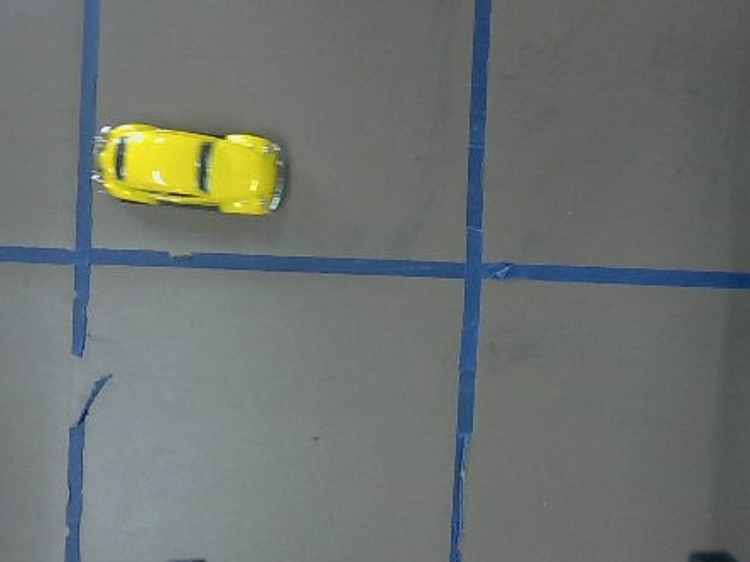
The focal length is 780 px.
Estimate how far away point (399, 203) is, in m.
0.49
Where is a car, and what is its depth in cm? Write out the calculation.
Position in the image: (147, 164)
Opposite edges: (95, 160), (287, 178)
Size in the image = √((287 - 95)² + (178 - 160)²) = 193 px
Physical size ≈ 11.5 cm
Distance = focal length · physical size / size in the image = 780 · 11.5 / 193 = 46.5 cm
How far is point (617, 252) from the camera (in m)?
0.48
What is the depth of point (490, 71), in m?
0.48
